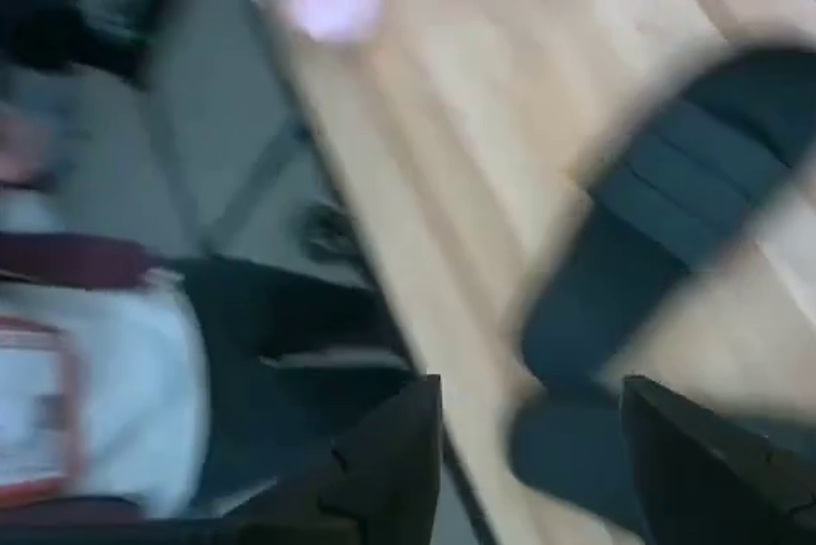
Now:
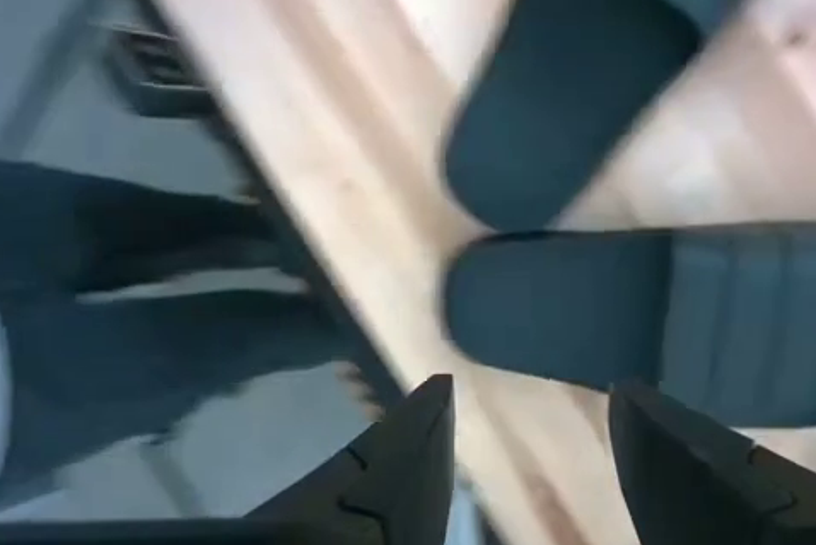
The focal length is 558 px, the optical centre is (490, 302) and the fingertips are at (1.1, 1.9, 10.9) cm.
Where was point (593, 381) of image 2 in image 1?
[627, 522]
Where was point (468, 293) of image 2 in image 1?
[529, 434]
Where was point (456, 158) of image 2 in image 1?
[530, 332]
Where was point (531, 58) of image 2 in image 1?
[589, 271]
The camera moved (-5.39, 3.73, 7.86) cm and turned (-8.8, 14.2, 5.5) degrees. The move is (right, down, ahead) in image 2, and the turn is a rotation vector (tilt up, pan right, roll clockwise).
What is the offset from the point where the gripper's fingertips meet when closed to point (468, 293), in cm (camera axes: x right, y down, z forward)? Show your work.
In image 1: (529, 434)
Lens distortion: small
Without the rotation = (529, 434) rotated by (8.8, -14.2, -5.5) degrees = (399, 349)
Parallax in x = 399 − 468 = -69 px
Pixels from centre = 399 − 490 = -91 px
Depth = (focal length × move right − pixels from centre × move ahead) / parallax = (558 × (-5.39) − (-91) × 7.86) / (-69) = (-3007.62 − (-715.26)) / (-69) = -2292.36 / (-69) = 33.2 cm
Right of the camera = (x − centre x) × depth / focal length = (468 − 490) × 33.2 / 558 = -1.3 cm
Down from the camera = (y − centre y) × depth / focal length = (293 − 302) × 33.2 / 558 = -0.5 cm
Offset = (right, down, depth) − fingertips = (-1.3, -0.5, 33.2) − (1.1, 1.9, 10.9) = (-2.4, -2.4, 22.3) cm
If I closed now, would that point be between the fingertips? no
